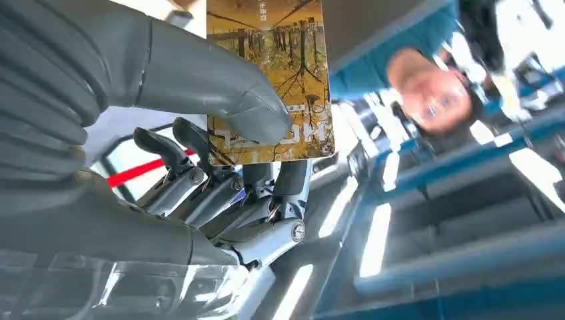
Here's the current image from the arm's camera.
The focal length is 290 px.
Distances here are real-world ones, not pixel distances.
the spot at pixel x=492, y=271 ↔ the spot at pixel x=113, y=157 distance ... 12.4 ft
the spot at pixel x=462, y=265 observed depth ... 7.6 ft
the spot at pixel x=509, y=247 camera range ... 7.0 ft
the spot at pixel x=370, y=73 z-depth ... 3.1 ft
distance camera to the spot at pixel x=376, y=193 ... 14.4 ft
sensor-to-spot at pixel x=395, y=285 distance ... 8.5 ft
less depth (the spot at pixel x=492, y=271 vs the spot at pixel x=113, y=157) ... the spot at pixel x=492, y=271
